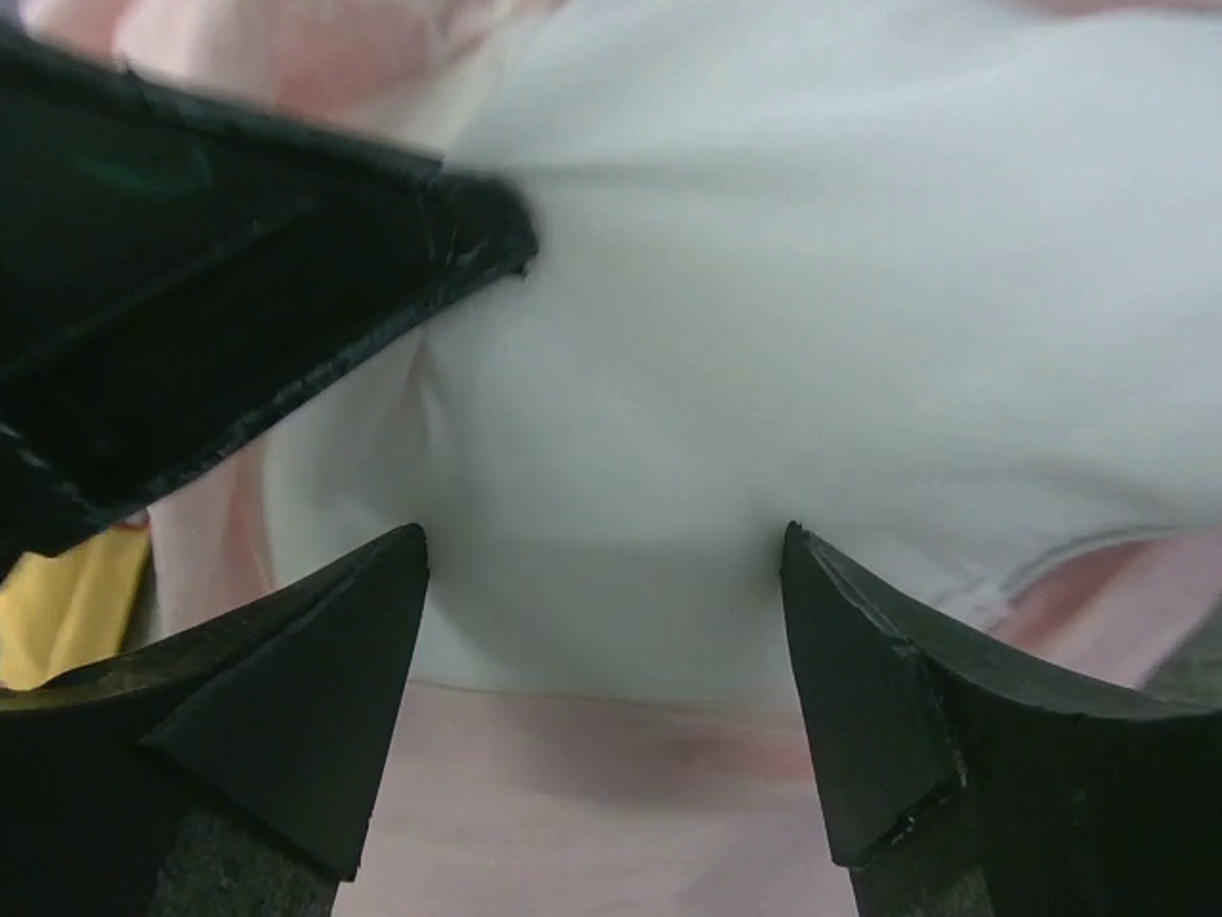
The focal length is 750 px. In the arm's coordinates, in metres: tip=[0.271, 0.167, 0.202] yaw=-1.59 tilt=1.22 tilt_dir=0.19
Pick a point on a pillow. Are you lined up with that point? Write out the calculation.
Pillow: at (764, 287)
Where the gripper would land if it went straight down: (614, 551)
Gap right in the picture ≈ 0.038 m
Gap up in the picture ≈ 0.046 m
Picture right, in the arm's axes = (cos(yaw), sin(yaw)) = (cos(-1.59), sin(-1.59)) = (-0.019, -1.000)
Picture up, in the arm's axes = (-sin(yaw), cos(yaw)) = (1.000, -0.019)
Move = gap right * picture right + gap up * picture up = 0.038 * (-0.019, -1.000) + 0.046 * (1.000, -0.019) = (0.045, -0.039) m
Goal = tip + move = (0.271, 0.167) + (0.045, -0.039) = (0.316, 0.128) m
Distance to move = sqrt(0.045^2 + (-0.039)^2) = 0.060 m
Lined up (within 0.02 m)? 0.060 >= 0.02, so no
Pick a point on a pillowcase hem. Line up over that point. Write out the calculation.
Pillowcase hem: at (631, 822)
Where the gripper would land if it went straight down: (614, 551)
Gap right in the picture ≈ -0.018 m (as if seen from straight overhead; perspective puts the point's pixel right of the landing spot)
Gap up in the picture ≈ -0.057 m
Picture right, in the arm's axes = (cos(yaw), sin(yaw)) = (cos(-1.59), sin(-1.59)) = (-0.019, -1.000)
Picture up, in the arm's axes = (-sin(yaw), cos(yaw)) = (1.000, -0.019)
Move = gap right * picture right + gap up * picture up = -0.018 * (-0.019, -1.000) + (-0.057) * (1.000, -0.019) = (-0.057, 0.019) m
Goal = tip + move = (0.271, 0.167) + (-0.057, 0.019) = (0.214, 0.186) m
Distance to move = sqrt((-0.057)^2 + 0.019^2) = 0.060 m
Lined up to begin with (within 0.02 m)? 0.060 >= 0.02, so no
